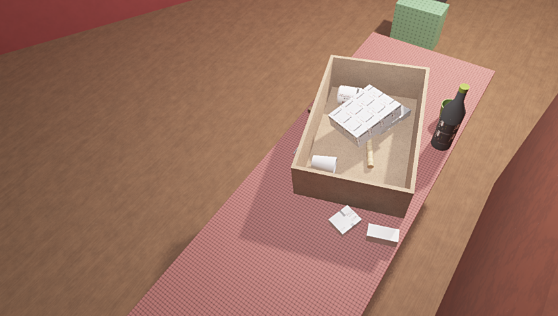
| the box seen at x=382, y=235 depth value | 1.22 m. |
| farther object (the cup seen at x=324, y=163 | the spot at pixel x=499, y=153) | The spot at pixel x=499, y=153. |
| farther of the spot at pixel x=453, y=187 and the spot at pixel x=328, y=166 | The spot at pixel x=453, y=187. |
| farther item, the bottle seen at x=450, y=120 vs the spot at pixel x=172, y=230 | The spot at pixel x=172, y=230. |
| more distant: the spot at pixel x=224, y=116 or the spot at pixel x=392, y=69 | The spot at pixel x=224, y=116. |
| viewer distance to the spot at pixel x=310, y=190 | 1.34 m. |
